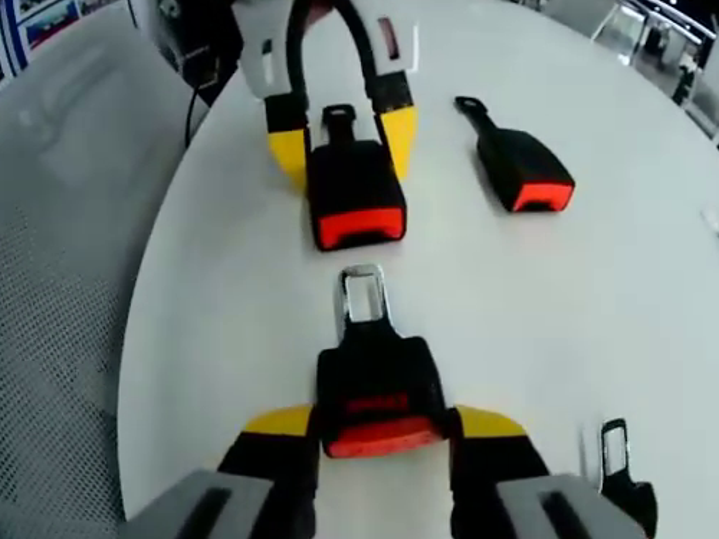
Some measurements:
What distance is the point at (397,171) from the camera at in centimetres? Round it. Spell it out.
Eighteen centimetres.
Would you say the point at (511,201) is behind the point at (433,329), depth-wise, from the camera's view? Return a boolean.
True
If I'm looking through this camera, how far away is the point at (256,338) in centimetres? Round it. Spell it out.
Fourteen centimetres.
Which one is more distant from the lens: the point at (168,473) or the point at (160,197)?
The point at (160,197).
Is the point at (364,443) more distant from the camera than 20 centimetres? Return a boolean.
False
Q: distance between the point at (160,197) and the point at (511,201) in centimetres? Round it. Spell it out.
Twenty-eight centimetres.
